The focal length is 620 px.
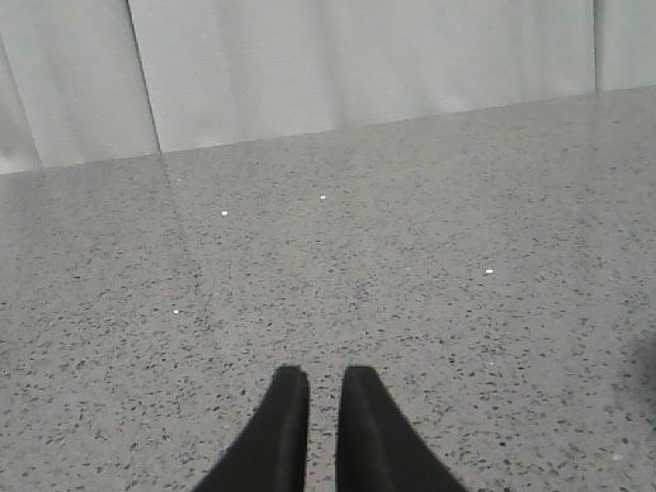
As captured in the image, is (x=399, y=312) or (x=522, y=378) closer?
(x=522, y=378)

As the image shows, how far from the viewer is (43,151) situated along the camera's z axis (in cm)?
60.5

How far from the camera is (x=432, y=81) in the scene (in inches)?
23.98

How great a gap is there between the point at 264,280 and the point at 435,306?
99mm

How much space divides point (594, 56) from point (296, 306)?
446 millimetres

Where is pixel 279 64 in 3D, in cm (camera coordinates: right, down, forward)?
(-4.5, -17.1, 58.4)

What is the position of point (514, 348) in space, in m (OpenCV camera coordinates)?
(0.078, 0.043, 0.264)

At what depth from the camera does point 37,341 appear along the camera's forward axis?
1.056 feet

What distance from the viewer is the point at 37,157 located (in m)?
0.609

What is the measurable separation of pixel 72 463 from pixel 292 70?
1.424 ft

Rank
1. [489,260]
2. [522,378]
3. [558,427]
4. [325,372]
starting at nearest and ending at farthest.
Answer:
[558,427] → [522,378] → [325,372] → [489,260]

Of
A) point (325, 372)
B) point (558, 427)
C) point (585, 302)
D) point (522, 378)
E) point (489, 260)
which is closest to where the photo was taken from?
point (558, 427)

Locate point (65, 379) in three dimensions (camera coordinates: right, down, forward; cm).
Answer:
(-11.9, 6.1, 28.7)

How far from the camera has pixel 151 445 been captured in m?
0.239

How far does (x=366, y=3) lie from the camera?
1.920ft

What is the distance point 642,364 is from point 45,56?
0.538m

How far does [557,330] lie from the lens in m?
0.271

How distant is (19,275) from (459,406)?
0.295m

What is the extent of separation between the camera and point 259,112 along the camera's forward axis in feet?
1.972

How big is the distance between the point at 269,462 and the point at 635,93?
0.609 m

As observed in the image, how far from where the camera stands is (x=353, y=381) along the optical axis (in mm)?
106

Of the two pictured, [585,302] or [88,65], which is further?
[88,65]

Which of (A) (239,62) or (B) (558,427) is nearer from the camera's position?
(B) (558,427)
